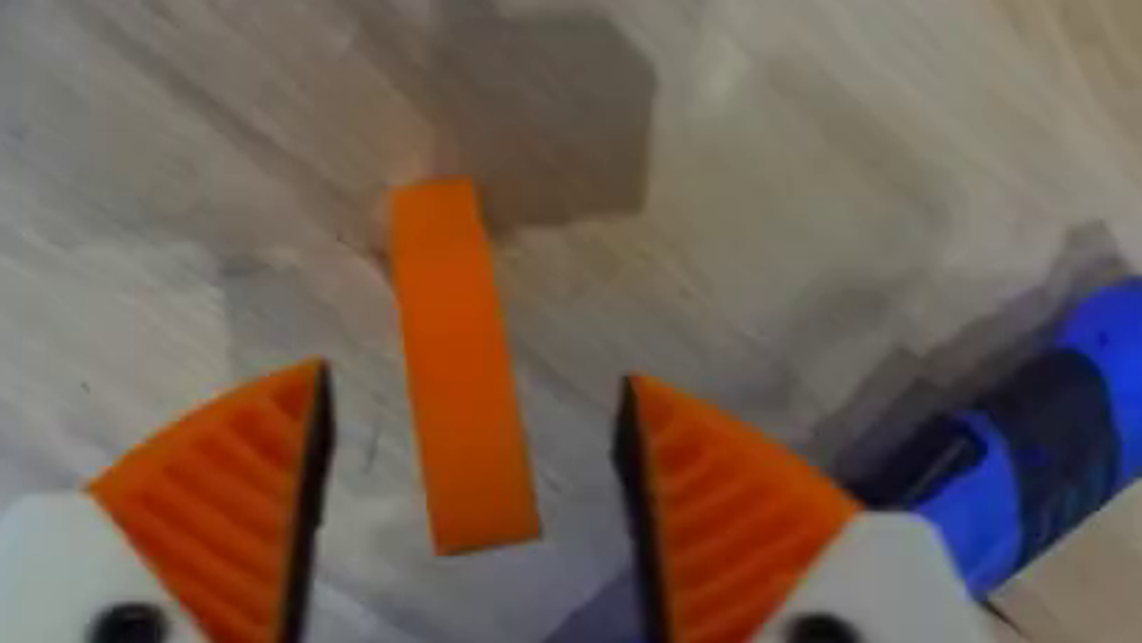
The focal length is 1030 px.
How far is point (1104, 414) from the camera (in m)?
0.249
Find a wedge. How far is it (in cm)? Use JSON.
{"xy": [455, 363], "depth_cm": 19.1}
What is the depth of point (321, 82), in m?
0.232
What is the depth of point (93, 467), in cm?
27.5
